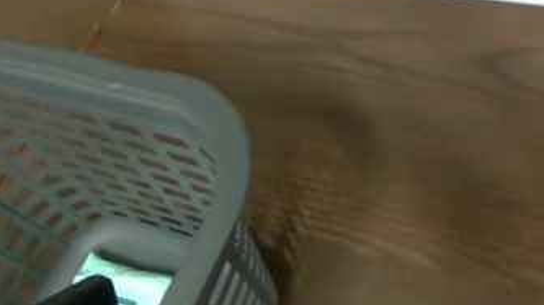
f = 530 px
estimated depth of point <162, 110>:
31 centimetres
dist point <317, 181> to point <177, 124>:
28 centimetres
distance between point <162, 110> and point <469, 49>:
42 centimetres
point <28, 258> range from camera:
53 centimetres
